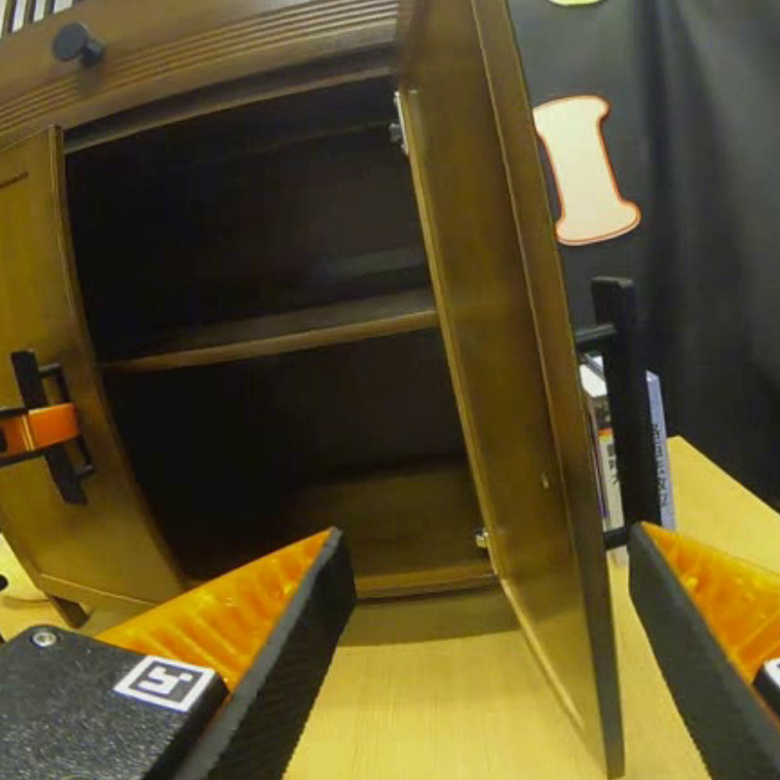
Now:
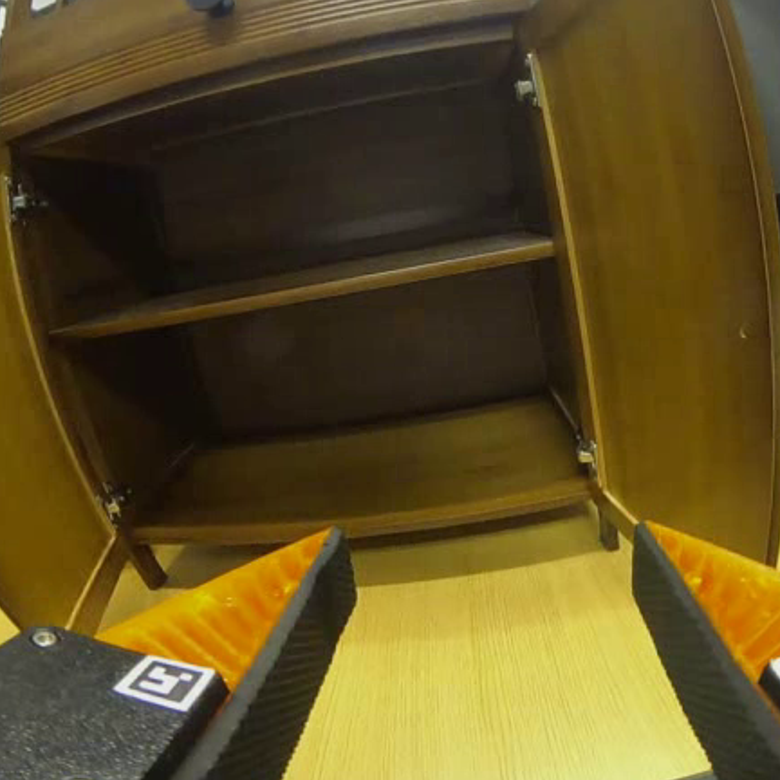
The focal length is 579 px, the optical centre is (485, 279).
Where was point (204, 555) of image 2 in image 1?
[126, 604]
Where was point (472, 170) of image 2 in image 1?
[394, 214]
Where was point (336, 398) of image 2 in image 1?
[263, 451]
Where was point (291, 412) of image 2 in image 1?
[220, 464]
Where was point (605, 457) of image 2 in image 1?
[503, 545]
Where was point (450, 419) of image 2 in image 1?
[375, 480]
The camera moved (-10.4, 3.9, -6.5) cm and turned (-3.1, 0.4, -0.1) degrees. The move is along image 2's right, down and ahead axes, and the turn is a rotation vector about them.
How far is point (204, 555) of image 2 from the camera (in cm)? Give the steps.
Same point in image 1: (126, 604)
Lens distortion: too large to triangulate
Estimated depth ≈ 62.3 cm
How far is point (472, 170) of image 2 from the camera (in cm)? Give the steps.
Same point in image 1: (394, 214)
Lens distortion: too large to triangulate
Estimated depth ≈ 80.2 cm
